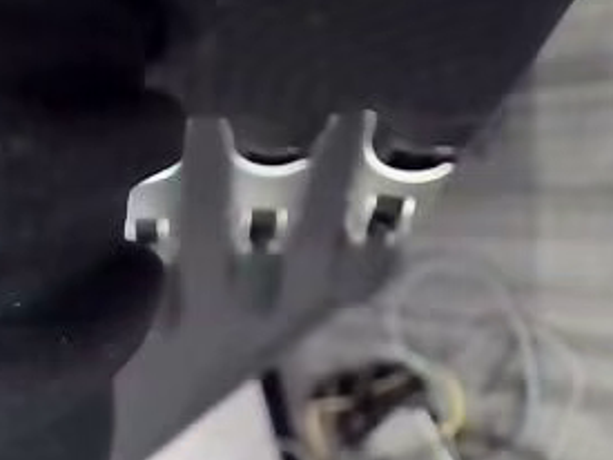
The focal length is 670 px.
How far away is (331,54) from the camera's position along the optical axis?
0.079m

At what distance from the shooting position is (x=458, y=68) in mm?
84

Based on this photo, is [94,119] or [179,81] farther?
[179,81]

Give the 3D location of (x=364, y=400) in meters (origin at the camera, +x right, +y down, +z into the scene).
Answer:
(0.081, 0.236, 0.931)

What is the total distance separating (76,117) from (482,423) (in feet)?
3.153

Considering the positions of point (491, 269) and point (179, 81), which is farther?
point (491, 269)

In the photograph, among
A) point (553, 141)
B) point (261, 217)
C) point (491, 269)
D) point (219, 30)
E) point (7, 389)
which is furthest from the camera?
point (491, 269)

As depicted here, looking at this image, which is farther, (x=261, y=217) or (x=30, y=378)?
(x=261, y=217)

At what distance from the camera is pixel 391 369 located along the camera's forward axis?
3.165 feet

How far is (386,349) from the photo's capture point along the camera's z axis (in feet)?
3.218

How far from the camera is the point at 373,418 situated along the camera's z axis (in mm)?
914

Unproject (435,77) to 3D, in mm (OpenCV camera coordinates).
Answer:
(14, -17, 85)

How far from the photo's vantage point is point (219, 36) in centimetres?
7.3

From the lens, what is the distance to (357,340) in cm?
100.3

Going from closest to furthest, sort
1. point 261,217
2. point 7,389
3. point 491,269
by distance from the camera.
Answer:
point 7,389
point 261,217
point 491,269

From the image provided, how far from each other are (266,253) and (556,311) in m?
0.720

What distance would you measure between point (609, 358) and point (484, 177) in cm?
24.7

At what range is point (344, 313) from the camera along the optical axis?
3.259 feet

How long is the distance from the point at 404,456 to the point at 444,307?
0.266m

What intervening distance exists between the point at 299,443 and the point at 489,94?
1.179m

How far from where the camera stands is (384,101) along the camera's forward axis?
0.291 ft

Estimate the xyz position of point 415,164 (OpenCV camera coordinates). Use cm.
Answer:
(1.9, -1.1, 13.0)

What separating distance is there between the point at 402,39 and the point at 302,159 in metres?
0.056
